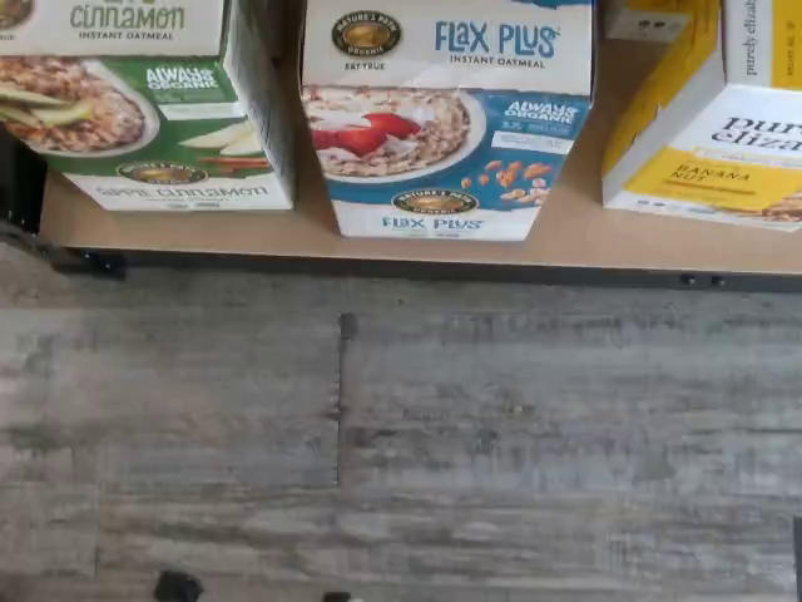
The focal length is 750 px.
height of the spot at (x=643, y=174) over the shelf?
0.080m.
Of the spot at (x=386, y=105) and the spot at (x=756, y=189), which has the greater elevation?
The spot at (x=386, y=105).
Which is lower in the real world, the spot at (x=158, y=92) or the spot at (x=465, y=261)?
The spot at (x=465, y=261).
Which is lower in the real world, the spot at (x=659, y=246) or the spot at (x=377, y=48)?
The spot at (x=659, y=246).
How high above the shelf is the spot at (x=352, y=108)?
0.192m.
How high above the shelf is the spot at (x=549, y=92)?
0.206m.
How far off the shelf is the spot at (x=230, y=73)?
0.189m.
